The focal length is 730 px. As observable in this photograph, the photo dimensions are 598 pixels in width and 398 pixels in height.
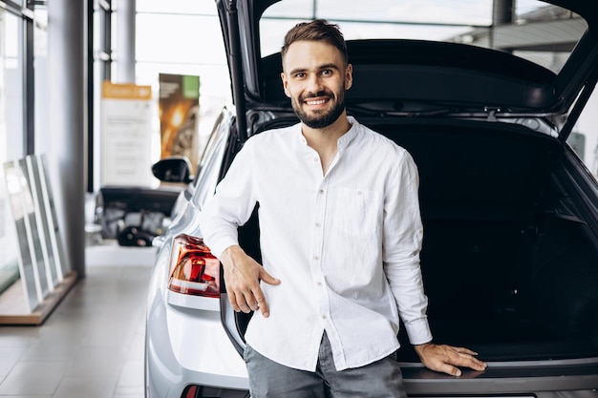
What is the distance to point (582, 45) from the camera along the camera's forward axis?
223 cm

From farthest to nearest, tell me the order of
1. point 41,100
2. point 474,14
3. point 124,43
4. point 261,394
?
point 124,43, point 41,100, point 474,14, point 261,394

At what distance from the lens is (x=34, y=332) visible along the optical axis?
4180mm

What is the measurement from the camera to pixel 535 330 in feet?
8.57

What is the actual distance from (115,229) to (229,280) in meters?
5.33

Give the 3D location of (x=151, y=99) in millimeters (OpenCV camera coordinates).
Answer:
(-1509, -1016, 7414)

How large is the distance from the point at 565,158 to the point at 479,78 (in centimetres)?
42

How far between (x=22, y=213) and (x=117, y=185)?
9.43 feet

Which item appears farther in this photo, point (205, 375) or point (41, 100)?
point (41, 100)

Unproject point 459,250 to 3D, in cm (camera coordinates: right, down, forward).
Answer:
(62, 20, 281)

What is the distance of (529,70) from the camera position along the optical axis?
2.38 metres

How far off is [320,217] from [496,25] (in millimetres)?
946

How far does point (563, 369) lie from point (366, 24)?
3.72 feet

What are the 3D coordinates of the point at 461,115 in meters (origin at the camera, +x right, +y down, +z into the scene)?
(0.54, -0.28, 2.39)

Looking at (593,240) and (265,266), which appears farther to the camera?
(593,240)

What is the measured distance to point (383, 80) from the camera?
2.37 m

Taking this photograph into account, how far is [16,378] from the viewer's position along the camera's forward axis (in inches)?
135

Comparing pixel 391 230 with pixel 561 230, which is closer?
pixel 391 230

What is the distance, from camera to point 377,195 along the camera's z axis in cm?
172

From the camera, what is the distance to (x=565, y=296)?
246cm

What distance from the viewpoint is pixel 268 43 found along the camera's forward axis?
7.08 feet

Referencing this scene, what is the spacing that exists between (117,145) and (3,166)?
123 inches

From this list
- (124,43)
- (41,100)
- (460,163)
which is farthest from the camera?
(124,43)
